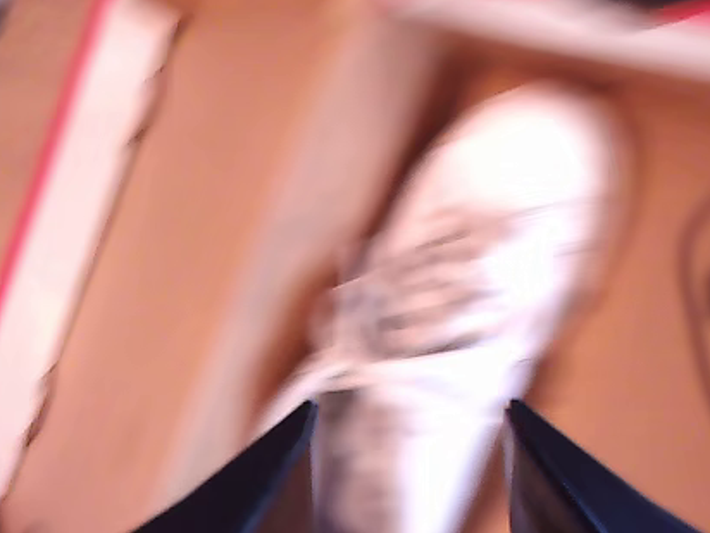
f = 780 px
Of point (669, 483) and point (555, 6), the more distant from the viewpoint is point (669, 483).
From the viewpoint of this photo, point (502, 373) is thirty-two centimetres away.
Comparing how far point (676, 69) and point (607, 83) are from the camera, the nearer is point (676, 69).
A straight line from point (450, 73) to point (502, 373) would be sixteen centimetres long.
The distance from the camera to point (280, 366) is thirty-six centimetres.
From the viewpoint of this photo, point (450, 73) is thirty-nine centimetres away.
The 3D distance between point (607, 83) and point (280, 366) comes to nineteen centimetres.
